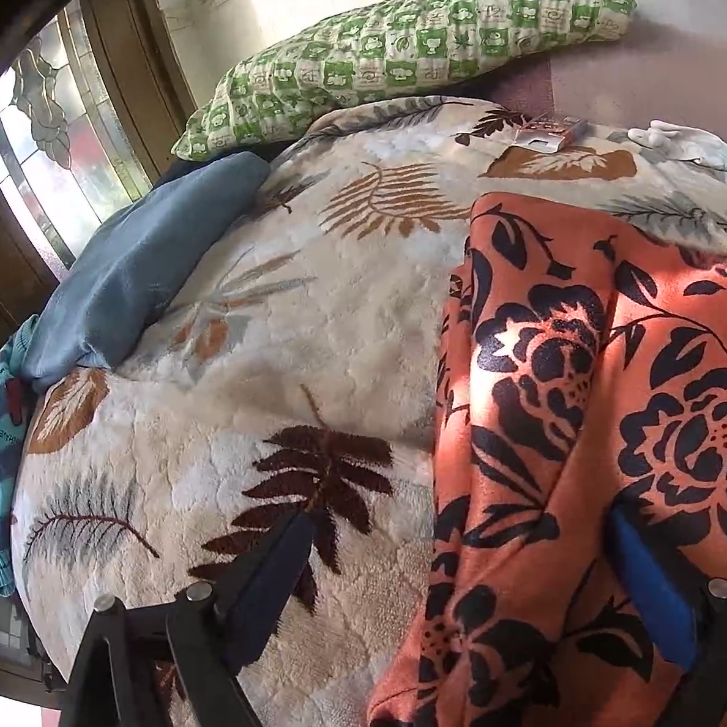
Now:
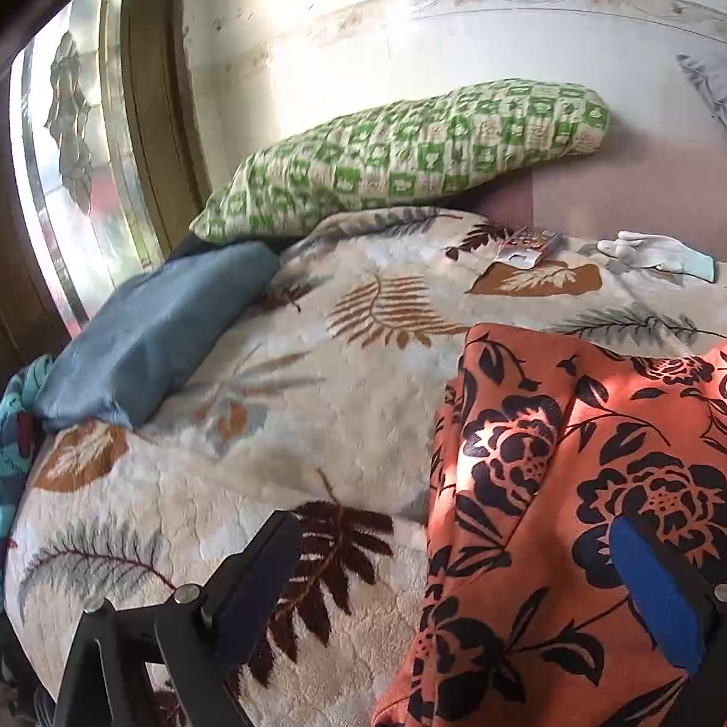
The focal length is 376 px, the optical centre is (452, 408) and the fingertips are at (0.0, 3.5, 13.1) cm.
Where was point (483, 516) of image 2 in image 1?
[515, 460]
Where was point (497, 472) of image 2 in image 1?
[529, 394]
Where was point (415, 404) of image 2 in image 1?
[421, 298]
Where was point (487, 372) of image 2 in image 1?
[504, 252]
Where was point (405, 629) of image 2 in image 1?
[408, 593]
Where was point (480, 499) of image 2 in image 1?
[509, 433]
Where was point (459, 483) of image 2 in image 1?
[475, 406]
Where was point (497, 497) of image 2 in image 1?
[532, 432]
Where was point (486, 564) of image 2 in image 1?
[521, 532]
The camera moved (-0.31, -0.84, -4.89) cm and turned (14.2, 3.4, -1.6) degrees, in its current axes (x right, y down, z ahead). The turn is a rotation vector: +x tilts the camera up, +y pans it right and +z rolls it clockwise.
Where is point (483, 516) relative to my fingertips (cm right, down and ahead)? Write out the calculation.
Match in image 1: (515, 460)
Lens distortion: too large to triangulate
Depth ≈ 13.8 cm
Right of the camera = (x - centre x) * depth / focal length = (483 - 452) * 13.8 / 376 = 1.1 cm
Down from the camera = (y - centre y) * depth / focal length = (516 - 408) * 13.8 / 376 = 4.0 cm
From the fingertips = (right, down, depth) - fingertips = (1.1, 4.0, 13.8) - (0.0, 3.5, 13.1) = (1.1, 0.5, 0.7) cm
Between the fingers? maybe
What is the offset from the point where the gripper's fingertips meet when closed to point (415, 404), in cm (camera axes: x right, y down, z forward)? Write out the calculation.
Match in image 1: (421, 298)
Lens distortion: too large to triangulate
Depth ≈ 26.6 cm
Right of the camera = (x - centre x) * depth / focal length = (415 - 452) * 26.6 / 376 = -2.6 cm
Down from the camera = (y - centre y) * depth / focal length = (404 - 408) * 26.6 / 376 = -0.3 cm
From the fingertips = (right, down, depth) - fingertips = (-2.6, -0.3, 26.6) - (0.0, 3.5, 13.1) = (-2.6, -3.8, 13.5) cm
Between the fingers? no
